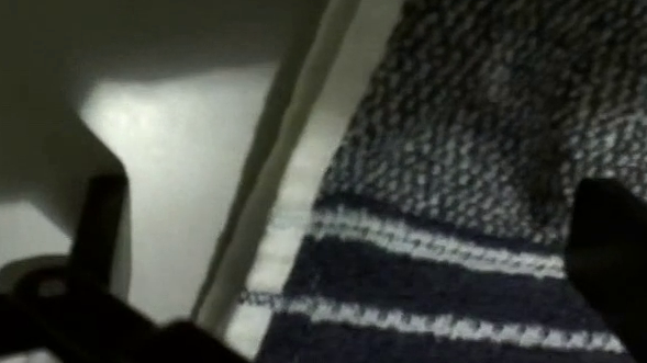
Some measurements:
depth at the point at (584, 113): 16.6 cm
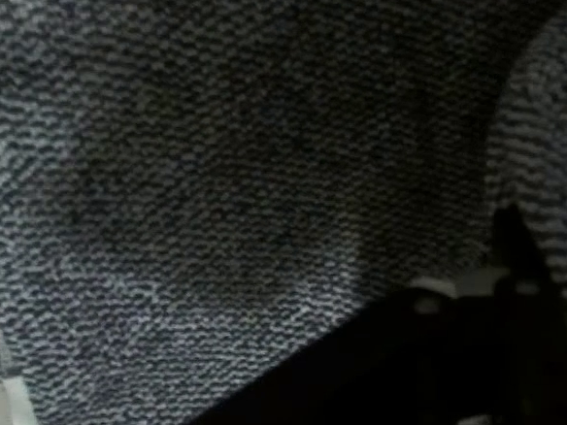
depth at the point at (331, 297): 23.6 cm
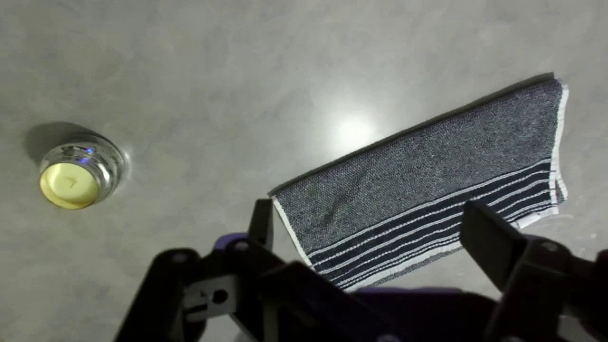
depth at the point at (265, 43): 40.9 cm
